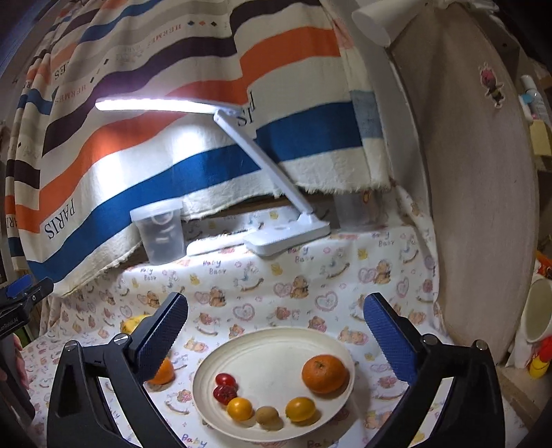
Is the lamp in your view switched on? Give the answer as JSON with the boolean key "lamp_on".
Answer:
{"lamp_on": true}
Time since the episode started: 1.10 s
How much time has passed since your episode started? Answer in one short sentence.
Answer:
1.10 s have passed since the episode started.
Need to know the nearer one: the spot at (363, 392) or the lit white desk lamp at (286, 238).
Answer:
the spot at (363, 392)
Camera distance of the cream plate at (276, 348) (centimetres)?
Answer:
around 27.9 cm
Is the spot at (398, 174) out past 70 cm from the camera? Return a boolean.
Answer:
false
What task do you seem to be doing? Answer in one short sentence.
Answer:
I seem to be moving small round fruits or vegetables to or from a plate.
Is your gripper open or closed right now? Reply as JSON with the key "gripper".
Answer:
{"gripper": "open"}
